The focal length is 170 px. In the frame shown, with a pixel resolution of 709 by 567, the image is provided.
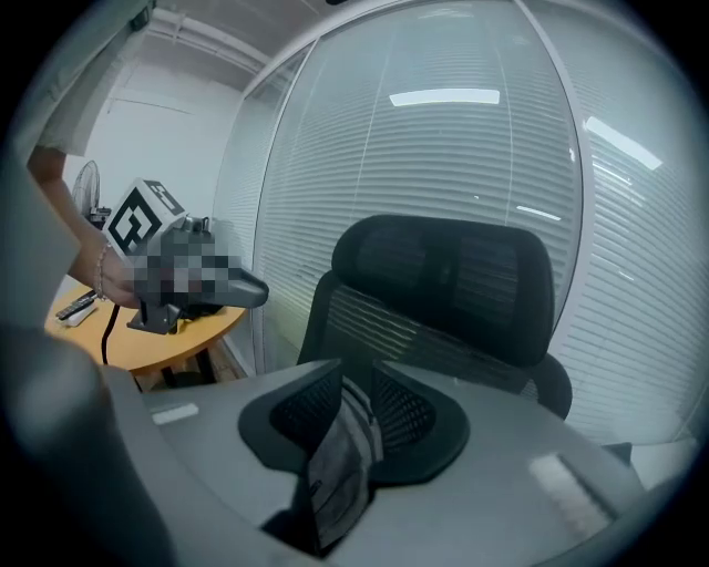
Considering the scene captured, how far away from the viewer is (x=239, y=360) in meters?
1.035

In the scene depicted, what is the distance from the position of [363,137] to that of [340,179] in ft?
0.480

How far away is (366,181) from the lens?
1.357ft

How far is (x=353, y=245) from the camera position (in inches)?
12.37

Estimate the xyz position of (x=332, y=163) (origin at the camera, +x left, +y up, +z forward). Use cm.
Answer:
(7.6, 37.9, 47.0)

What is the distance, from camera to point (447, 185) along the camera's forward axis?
1.014ft

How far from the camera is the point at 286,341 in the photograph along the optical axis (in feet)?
2.185

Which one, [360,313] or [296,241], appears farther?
[296,241]

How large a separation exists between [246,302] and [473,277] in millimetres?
285

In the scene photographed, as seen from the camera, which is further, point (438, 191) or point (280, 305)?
point (280, 305)

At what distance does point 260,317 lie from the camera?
76.6cm

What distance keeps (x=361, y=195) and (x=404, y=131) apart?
211 mm

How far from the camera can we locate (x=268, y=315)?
0.722 meters

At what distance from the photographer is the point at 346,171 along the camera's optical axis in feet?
1.460

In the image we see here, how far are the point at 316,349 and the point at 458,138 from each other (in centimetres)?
63.6

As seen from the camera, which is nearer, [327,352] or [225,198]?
[327,352]

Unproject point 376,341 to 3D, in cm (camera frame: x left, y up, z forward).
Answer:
(-4.3, -13.4, 35.9)
